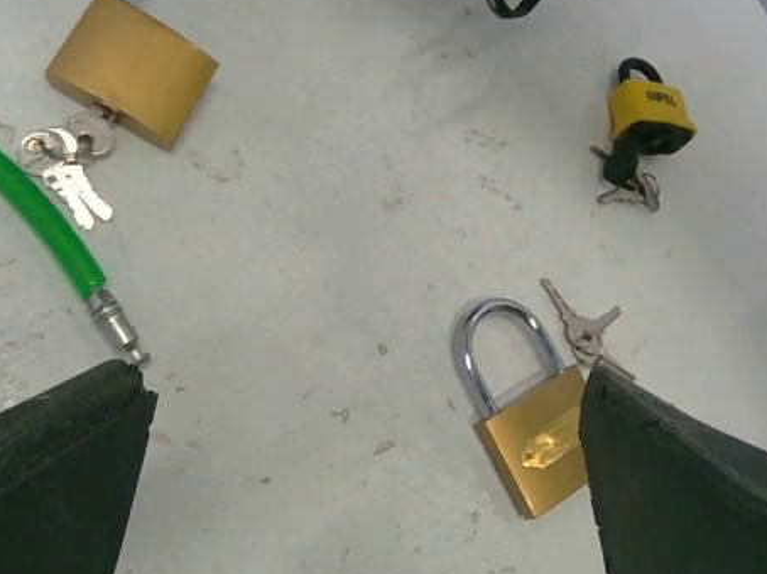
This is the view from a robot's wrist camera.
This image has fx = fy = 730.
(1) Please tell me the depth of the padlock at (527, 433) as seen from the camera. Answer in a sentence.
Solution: The padlock at (527, 433) appears at a camera distance of 34.5 cm.
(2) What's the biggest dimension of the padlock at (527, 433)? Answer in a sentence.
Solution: The estimated length of the padlock at (527, 433) is 10.0 cm.
